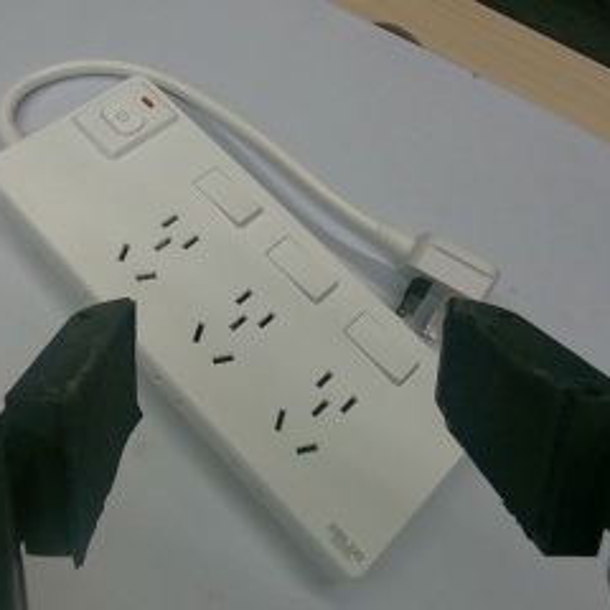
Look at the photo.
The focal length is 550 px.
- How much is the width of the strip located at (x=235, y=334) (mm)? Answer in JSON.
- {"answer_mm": 88}
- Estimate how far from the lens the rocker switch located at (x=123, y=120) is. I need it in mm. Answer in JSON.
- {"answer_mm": 240}
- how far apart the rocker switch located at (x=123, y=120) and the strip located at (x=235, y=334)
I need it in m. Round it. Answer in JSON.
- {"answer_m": 0.11}
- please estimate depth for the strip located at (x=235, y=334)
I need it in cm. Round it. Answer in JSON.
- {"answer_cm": 21}
